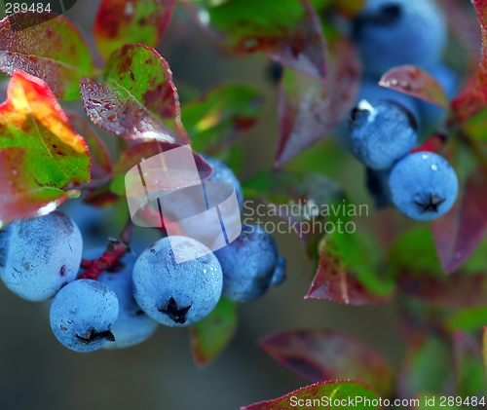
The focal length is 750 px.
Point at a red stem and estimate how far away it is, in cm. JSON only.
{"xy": [108, 254], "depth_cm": 8.2}
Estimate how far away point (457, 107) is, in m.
0.095
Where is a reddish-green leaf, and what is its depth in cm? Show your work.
Pixel: (329, 357)
Edges: (261, 339), (393, 375)
Size in pixels = √((393 − 261)² + (375 − 339)²) = 137 px
Actual size ≈ 1.9 cm
Depth = focal length × actual size / size in pixels = 750 × 1.9 / 137 = 10.4 cm
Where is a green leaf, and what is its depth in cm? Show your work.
Pixel: (323, 397)
Edges: (242, 407), (376, 393)
Size in pixels = √((376 − 242)² + (407 − 393)²) = 135 px
Actual size ≈ 1.5 cm
Depth = focal length × actual size / size in pixels = 750 × 1.5 / 135 = 8.3 cm
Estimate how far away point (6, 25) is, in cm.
7.9
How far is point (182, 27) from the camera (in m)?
0.125
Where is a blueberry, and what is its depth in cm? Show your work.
Pixel: (128, 305)
Edges: (103, 248), (136, 344)
Size in pixels = √((136 − 103)² + (344 − 248)²) = 102 px
Actual size ≈ 1.1 cm
Depth = focal length × actual size / size in pixels = 750 × 1.1 / 102 = 8.1 cm
